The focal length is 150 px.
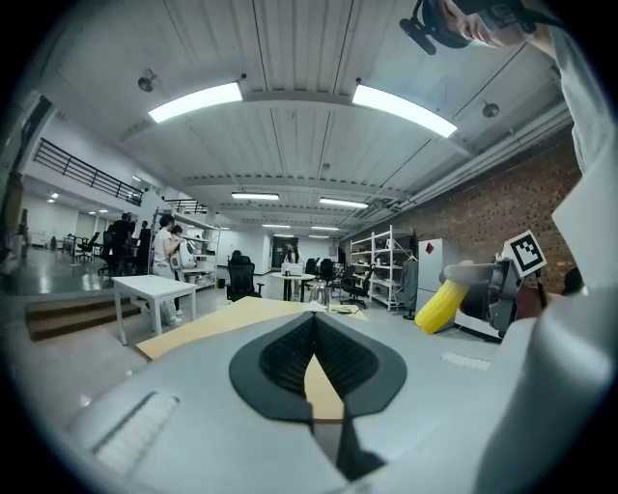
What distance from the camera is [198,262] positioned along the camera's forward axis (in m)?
3.405

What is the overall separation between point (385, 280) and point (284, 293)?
8.314 feet

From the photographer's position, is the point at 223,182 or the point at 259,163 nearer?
the point at 259,163

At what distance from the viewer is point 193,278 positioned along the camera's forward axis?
117.55 inches

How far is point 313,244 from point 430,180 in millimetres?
4350

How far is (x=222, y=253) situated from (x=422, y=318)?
19.779ft

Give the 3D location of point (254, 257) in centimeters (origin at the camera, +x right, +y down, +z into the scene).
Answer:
(-204.8, 49.2, 511.5)

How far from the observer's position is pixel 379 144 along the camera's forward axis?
71.33 inches

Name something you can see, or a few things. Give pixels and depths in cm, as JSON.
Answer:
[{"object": "corn cob", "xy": [439, 301], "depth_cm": 20.1}]

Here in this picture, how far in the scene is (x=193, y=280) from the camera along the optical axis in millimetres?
2987

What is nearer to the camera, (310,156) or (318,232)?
(310,156)

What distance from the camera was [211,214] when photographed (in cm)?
423.5

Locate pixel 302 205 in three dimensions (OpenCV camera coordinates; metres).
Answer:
(-0.251, -1.255, 4.608)

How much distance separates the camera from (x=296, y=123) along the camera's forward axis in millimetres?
1574

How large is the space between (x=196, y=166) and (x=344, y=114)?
2943 mm

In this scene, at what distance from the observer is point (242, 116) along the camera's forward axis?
140.3cm

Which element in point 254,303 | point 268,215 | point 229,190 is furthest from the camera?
point 268,215

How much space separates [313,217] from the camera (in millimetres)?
5145
